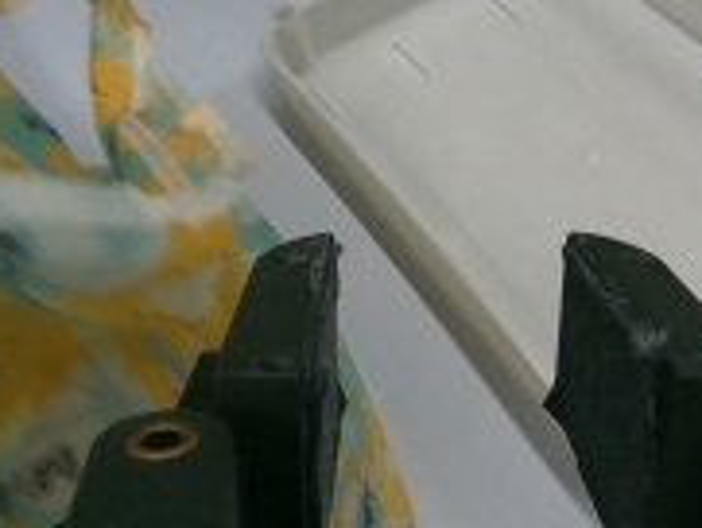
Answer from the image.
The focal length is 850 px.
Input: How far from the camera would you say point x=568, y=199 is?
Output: approx. 39.3 centimetres
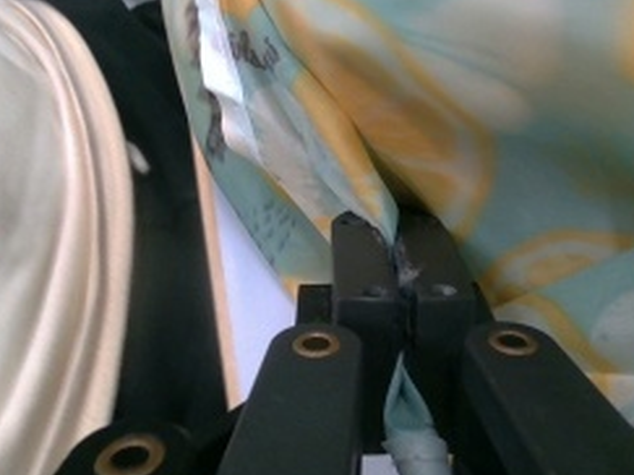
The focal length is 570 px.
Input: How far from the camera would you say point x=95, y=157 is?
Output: approx. 19.3 centimetres
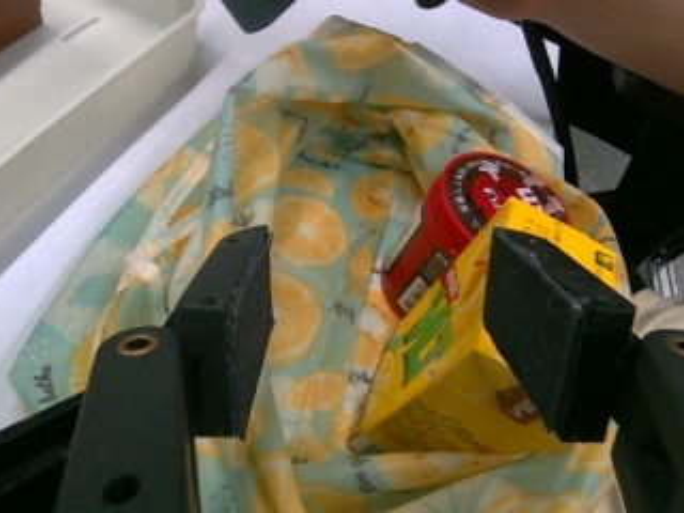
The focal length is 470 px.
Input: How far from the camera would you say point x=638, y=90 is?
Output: approx. 35.5 centimetres
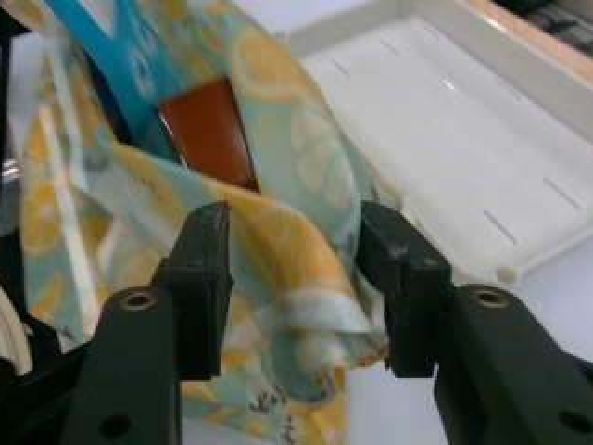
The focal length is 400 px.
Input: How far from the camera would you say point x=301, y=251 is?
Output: approx. 9.7 centimetres
